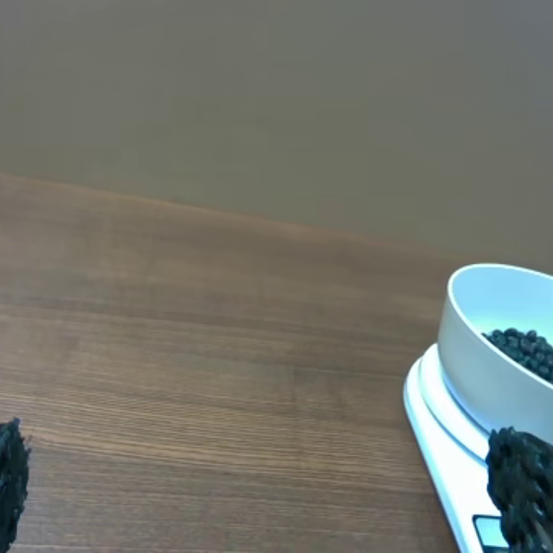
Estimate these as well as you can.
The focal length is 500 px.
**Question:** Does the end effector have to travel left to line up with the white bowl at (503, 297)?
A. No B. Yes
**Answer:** A. No

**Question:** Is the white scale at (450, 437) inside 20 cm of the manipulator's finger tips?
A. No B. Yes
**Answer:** A. No

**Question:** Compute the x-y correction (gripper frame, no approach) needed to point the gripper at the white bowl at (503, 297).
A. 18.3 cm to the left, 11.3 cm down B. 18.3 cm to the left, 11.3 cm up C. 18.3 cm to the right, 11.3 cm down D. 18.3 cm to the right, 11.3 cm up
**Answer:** C. 18.3 cm to the right, 11.3 cm down

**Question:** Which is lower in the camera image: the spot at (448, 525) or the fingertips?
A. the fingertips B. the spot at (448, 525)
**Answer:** B. the spot at (448, 525)

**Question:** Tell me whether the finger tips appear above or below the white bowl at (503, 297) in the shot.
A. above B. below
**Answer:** B. below

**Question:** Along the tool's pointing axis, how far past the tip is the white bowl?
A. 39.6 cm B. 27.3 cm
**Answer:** B. 27.3 cm

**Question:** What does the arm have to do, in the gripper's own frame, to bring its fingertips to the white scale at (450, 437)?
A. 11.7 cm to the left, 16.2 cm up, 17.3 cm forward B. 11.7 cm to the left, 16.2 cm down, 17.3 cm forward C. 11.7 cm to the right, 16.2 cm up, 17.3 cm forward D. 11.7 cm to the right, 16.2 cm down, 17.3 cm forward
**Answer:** D. 11.7 cm to the right, 16.2 cm down, 17.3 cm forward

